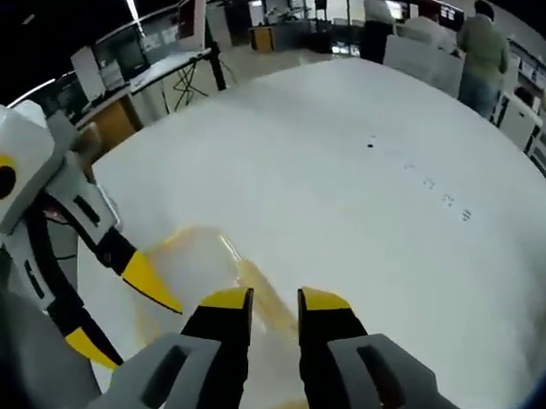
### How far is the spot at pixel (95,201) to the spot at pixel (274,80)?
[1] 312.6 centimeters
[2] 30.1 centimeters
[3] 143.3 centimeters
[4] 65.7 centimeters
4

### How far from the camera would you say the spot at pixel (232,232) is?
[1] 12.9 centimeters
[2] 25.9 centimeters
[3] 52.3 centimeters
2

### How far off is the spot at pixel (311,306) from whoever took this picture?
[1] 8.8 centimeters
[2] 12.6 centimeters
1

